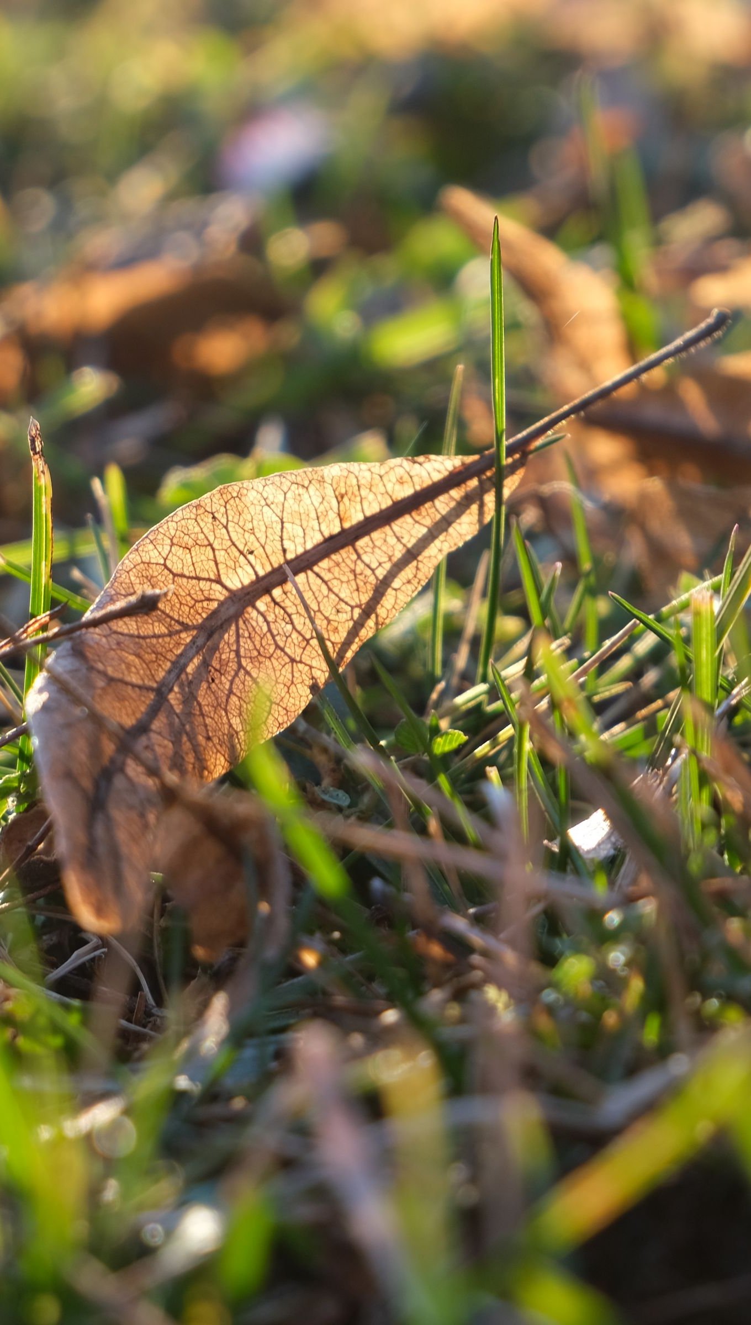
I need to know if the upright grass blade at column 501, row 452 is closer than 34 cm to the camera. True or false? True
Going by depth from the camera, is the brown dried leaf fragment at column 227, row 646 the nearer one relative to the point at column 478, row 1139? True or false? False
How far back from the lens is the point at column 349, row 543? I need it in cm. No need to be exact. 15 cm
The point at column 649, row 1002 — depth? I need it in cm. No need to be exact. 12 cm
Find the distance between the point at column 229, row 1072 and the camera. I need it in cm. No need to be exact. 12 cm
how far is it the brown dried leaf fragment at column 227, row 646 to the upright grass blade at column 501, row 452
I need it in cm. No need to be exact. 3 cm
